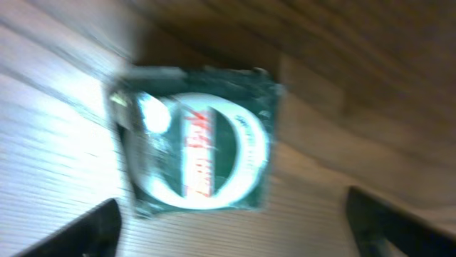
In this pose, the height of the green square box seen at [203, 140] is 28 mm.
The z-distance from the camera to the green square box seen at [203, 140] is 91 mm.
